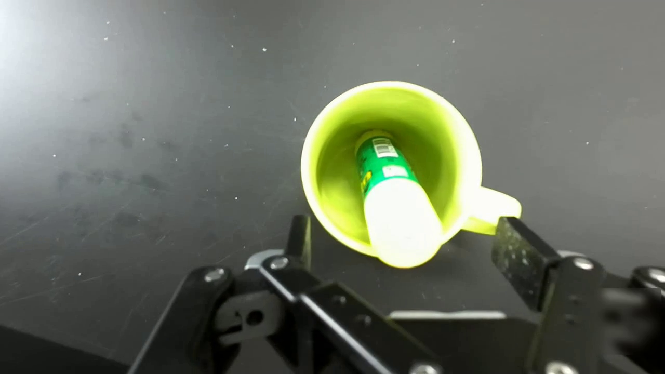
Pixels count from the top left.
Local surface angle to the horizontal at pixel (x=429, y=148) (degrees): 86 deg
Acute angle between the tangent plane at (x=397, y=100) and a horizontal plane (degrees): 88 deg
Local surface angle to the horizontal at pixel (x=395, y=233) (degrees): 16 deg
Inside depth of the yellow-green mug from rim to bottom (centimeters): 8.9 cm
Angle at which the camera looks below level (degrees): 82 deg
